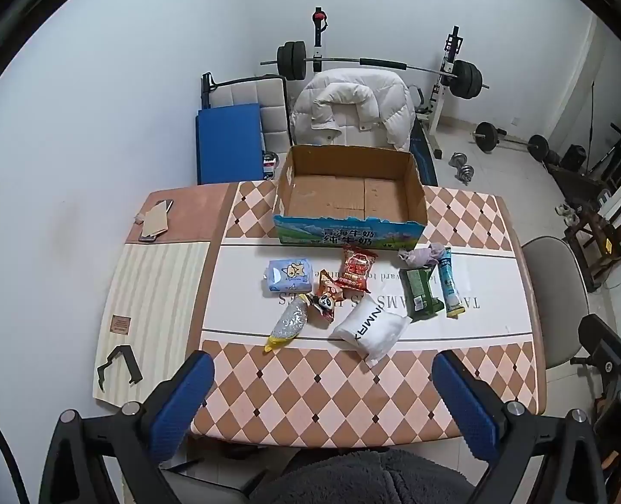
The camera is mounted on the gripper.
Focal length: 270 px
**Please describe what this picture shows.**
The picture shows an indoor scene viewed from above, with an open box and several packaged items in front of it, robotic arms at the lower edge, and exercise equipment in the background.

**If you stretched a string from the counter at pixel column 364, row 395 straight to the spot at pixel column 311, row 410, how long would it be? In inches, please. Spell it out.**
four inches

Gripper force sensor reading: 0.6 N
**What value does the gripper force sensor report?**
0.6 N

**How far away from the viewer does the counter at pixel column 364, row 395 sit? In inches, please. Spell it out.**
eighteen inches

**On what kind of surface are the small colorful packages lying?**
They are lying on a table with a patterned covering.

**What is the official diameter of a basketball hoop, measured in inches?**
18 inches

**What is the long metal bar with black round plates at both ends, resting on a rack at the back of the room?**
A barbell

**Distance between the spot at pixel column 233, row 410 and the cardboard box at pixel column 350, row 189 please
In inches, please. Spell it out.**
twenty-four inches

